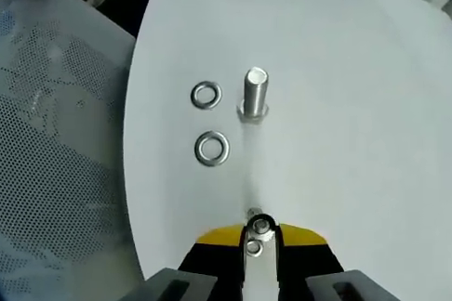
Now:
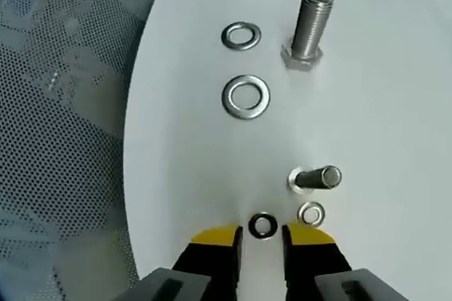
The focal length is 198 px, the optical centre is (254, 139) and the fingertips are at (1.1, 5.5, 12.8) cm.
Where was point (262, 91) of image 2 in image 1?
[224, 143]
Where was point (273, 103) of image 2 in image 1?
[233, 152]
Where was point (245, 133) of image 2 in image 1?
[213, 177]
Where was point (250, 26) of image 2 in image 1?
[212, 85]
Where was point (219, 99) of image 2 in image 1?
[192, 152]
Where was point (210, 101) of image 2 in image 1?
[186, 154]
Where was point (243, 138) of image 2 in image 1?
[212, 181]
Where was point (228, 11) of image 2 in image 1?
[194, 70]
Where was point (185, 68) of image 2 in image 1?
[164, 126]
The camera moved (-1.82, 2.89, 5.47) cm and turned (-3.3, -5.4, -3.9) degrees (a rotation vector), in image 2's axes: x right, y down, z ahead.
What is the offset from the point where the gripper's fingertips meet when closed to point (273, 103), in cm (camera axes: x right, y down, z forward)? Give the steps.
Same point in image 1: (233, 152)
Lens distortion: small
Without the rotation = (233, 152) rotated by (3.3, 5.4, 3.9) degrees = (251, 140)
Disparity in y = 140 - 103 = 37 px
Pixels from centre = 140 - 139 = 1 px
Depth = (focal length * move down - pixels from centre * move ahead) / disparity = (198 * 2.89 - 1 * 5.47) / 37 = (572.22 - 5.47) / 37 = 566.75 / 37 = 15.3 cm
Right of the camera: about 1.6 cm
Down from the camera: about -2.9 cm
From the fingertips = (right, down, depth) - fingertips = (1.6, -2.9, 15.3) - (1.1, 5.5, 12.8) = (0.5, -8.4, 2.5) cm
Between the fingers? no
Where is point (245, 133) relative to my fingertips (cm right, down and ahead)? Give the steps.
Same point in image 1: (213, 177)
Lens distortion: small
Without the rotation = (213, 177) rotated by (3.3, 5.4, 3.9) degrees = (230, 163)
Disparity in y = 163 - 133 = 30 px
Pixels from centre = 163 - 139 = 24 px
Depth = (focal length * move down - pixels from centre * move ahead) / disparity = (198 * 2.89 - 24 * 5.47) / 30 = (572.22 - 131.28) / 30 = 440.94 / 30 = 14.7 cm
Right of the camera = (x - centre x) * depth / focal length = (245 - 254) * 14.7 / 198 = -0.7 cm
Down from the camera = (y - centre y) * depth / focal length = (133 - 139) * 14.7 / 198 = -0.4 cm
From the fingertips = (right, down, depth) - fingertips = (-0.7, -0.4, 14.7) - (1.1, 5.5, 12.8) = (-1.8, -5.9, 1.9) cm
Between the fingers? no
